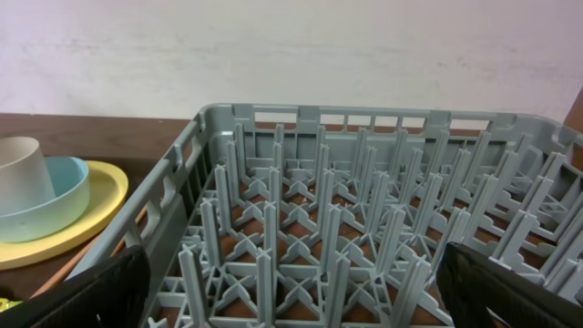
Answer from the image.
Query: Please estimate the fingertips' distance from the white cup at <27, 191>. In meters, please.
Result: 0.341 m.
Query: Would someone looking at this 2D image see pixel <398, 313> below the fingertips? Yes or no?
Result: Yes.
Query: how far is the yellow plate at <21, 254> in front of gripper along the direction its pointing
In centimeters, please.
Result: 15.1 cm.
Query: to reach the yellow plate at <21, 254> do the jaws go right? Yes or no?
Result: No.
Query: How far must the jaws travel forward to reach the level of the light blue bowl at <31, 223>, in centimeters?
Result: 17.5 cm.
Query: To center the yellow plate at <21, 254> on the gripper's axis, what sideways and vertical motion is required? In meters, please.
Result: 0.264 m left, 0.131 m down.
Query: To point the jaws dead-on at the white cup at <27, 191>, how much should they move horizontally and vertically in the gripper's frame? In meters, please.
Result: 0.271 m left, 0.082 m down.
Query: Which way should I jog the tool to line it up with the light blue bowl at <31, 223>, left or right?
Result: Left.
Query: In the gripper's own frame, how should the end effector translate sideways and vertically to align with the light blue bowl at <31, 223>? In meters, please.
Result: 0.267 m left, 0.111 m down.
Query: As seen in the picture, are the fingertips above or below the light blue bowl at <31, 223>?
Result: Below.
